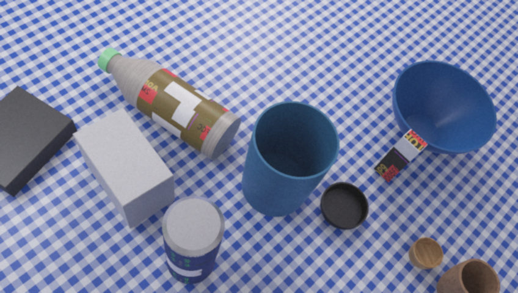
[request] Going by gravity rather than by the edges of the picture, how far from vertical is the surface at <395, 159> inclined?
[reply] 0 deg
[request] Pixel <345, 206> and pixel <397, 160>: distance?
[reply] 8 cm
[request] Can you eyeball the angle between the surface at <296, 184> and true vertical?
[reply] 0 deg
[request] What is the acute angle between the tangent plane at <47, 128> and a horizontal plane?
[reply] 0 deg
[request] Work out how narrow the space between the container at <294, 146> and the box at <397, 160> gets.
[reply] 9 cm
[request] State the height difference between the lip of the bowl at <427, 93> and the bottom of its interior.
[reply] 7 cm
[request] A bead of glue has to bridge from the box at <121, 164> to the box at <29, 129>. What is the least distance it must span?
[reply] 4 cm
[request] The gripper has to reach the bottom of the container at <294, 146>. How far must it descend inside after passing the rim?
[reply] 11 cm
